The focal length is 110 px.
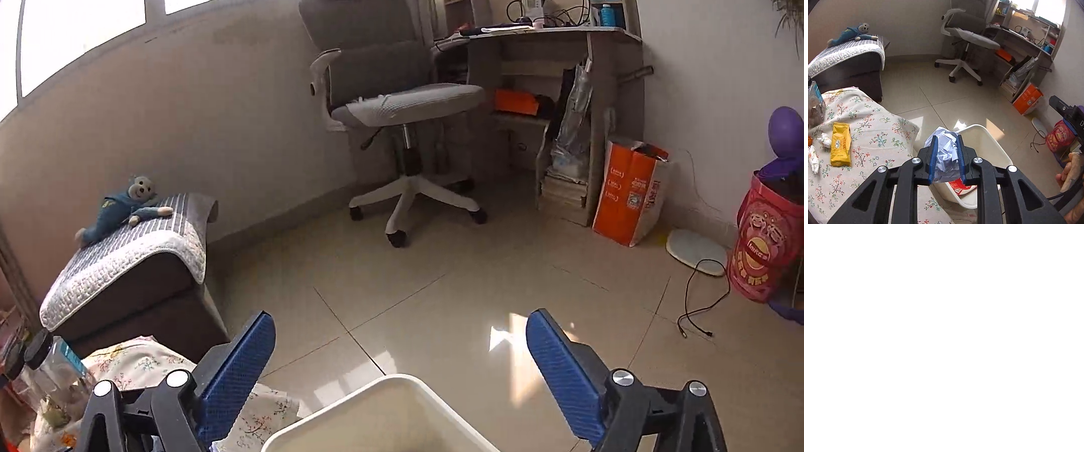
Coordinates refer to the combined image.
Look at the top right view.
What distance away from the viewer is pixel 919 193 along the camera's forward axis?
201mm

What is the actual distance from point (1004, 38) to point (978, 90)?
89.7 centimetres

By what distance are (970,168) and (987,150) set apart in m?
0.348

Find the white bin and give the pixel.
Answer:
[993,146]

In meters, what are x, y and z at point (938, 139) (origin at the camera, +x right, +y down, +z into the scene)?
(-0.009, 0.034, 0.136)

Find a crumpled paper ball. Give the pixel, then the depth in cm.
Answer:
(946, 151), 11.5 cm

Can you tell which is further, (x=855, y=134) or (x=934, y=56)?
(x=934, y=56)

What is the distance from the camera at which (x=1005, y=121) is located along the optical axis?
2.859 feet

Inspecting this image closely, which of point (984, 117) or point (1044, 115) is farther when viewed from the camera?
point (1044, 115)

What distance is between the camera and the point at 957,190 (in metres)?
0.336

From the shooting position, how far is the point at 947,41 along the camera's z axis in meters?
1.160

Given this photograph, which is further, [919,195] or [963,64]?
[963,64]

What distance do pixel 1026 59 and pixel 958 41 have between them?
75.5 centimetres

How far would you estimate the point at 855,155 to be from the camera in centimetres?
20.7

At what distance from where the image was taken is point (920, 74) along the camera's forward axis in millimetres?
1038

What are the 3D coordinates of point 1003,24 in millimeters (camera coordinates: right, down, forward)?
(814, -1240, 1076)

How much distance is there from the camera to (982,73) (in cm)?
145.0

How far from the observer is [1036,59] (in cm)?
71.7

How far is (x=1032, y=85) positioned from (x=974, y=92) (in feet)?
2.024
